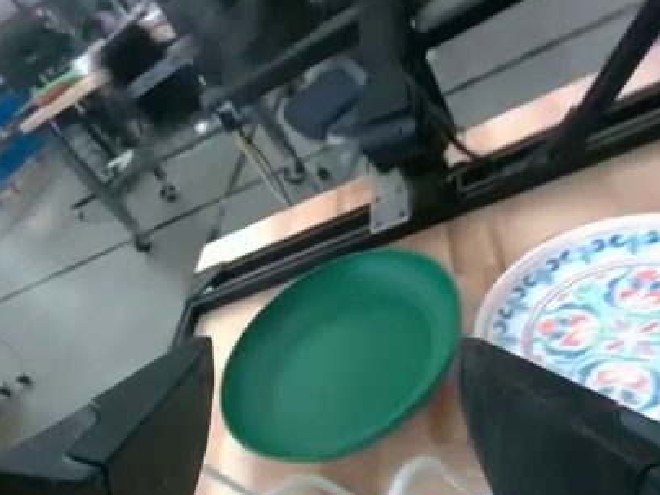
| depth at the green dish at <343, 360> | 0.5 meters |
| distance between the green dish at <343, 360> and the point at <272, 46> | 0.3 meters |
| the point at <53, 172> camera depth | 4.7 meters |
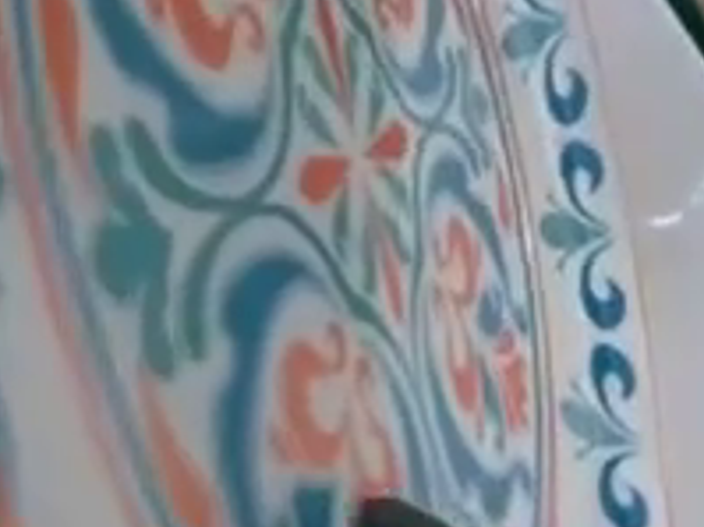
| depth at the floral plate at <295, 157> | 0.1 meters |
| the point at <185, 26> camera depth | 0.1 meters |
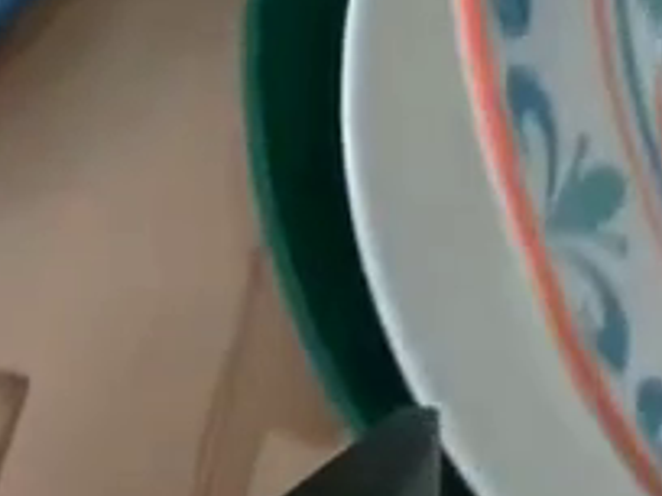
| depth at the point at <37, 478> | 0.2 meters |
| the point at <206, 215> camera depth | 0.2 meters |
